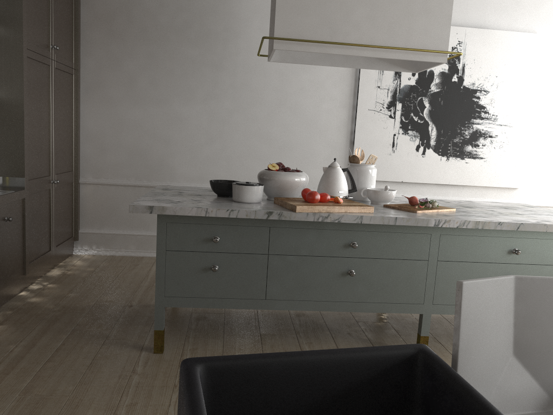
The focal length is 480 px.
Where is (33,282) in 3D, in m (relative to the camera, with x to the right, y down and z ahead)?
(-1.61, 0.50, 3.18)

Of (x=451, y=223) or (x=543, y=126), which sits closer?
(x=451, y=223)

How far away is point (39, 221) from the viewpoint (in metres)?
3.21

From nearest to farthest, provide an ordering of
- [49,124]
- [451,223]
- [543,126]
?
[451,223]
[49,124]
[543,126]

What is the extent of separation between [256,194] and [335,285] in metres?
0.58

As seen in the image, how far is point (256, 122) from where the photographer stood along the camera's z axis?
3993 millimetres

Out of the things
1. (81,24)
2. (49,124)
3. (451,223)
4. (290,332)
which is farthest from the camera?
(81,24)

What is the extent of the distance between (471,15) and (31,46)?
3378 mm

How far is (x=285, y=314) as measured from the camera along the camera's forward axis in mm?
2883

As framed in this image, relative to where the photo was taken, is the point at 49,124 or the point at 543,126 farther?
the point at 543,126

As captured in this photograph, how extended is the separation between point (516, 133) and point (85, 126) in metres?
3.65

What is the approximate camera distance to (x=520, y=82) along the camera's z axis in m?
4.10

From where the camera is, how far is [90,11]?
375cm

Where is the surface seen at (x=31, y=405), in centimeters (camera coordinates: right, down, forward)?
(-92, 74, 179)

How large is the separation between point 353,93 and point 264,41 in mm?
849

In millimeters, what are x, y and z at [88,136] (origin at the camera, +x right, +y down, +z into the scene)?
(-1523, -576, 3888)

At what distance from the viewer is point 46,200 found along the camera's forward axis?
3.31 m

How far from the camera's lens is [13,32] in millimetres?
2760

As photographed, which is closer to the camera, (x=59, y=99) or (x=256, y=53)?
(x=59, y=99)

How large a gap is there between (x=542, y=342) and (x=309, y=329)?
5.25 feet

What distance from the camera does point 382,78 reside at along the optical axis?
3991 mm

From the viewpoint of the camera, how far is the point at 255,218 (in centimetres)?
213

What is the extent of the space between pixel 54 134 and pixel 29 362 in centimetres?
182
